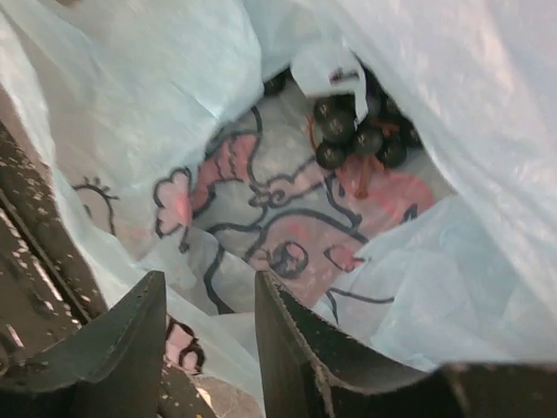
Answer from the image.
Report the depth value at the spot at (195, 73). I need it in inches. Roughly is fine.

Depth: 10 in.

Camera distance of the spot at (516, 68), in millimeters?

Roughly 133 mm from the viewpoint.

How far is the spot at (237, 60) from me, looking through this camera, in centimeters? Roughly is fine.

Maybe 25 cm.

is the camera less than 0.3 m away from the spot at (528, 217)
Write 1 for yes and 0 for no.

1

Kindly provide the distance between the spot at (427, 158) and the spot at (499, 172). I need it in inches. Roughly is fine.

7 in

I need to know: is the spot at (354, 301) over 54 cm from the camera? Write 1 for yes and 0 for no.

0

